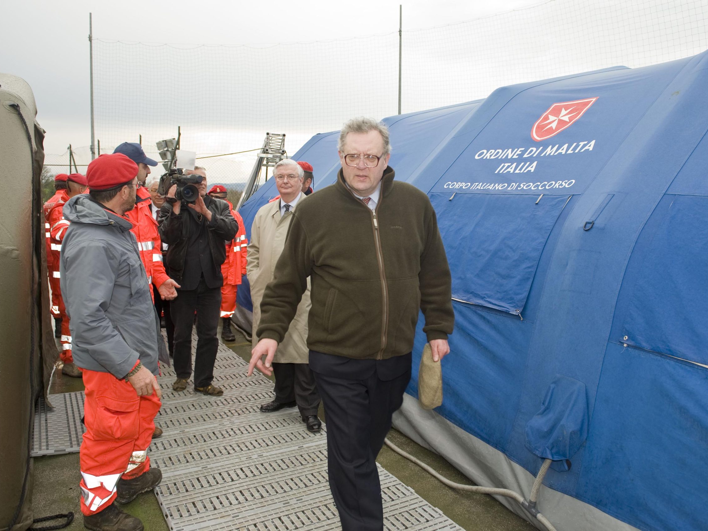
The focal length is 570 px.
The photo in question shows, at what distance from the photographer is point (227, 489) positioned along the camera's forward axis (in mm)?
3324

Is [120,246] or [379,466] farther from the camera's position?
[379,466]

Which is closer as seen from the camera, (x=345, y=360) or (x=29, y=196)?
(x=345, y=360)

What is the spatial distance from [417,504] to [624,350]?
1.42 m

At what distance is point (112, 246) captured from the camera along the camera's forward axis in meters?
2.64

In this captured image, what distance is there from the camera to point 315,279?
249 cm

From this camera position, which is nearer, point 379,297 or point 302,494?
point 379,297

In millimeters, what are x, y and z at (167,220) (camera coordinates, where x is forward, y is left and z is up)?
(4434, 1432, 348)

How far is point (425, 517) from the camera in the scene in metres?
3.05

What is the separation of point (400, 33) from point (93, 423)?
732 cm

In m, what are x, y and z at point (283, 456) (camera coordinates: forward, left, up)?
(3.75, 0.46, -1.25)

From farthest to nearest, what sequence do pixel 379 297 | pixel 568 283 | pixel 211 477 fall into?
pixel 211 477 > pixel 568 283 > pixel 379 297

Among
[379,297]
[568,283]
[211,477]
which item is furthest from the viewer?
[211,477]

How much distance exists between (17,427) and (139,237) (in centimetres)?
166

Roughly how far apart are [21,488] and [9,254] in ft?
3.73

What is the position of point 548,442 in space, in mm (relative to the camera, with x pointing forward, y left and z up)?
(2680, -912, -830)

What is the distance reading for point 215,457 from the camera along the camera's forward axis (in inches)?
147

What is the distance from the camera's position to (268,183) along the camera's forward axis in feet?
27.2

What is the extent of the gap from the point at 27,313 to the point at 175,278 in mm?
1788

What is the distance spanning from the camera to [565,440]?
2617 mm

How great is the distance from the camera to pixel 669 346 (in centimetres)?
240

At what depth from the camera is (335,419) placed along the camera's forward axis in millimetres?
2425

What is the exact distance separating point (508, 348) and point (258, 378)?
9.16ft
